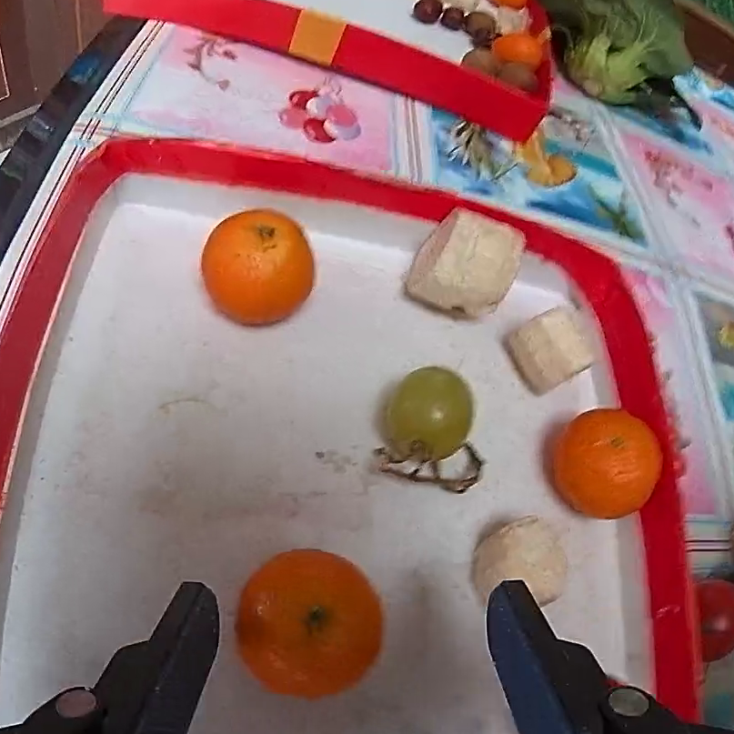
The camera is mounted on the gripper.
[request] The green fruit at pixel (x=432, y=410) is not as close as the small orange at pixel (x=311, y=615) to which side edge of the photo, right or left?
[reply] left
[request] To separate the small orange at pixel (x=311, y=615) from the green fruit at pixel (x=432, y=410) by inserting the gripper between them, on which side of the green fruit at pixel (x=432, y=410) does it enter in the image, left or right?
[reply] left
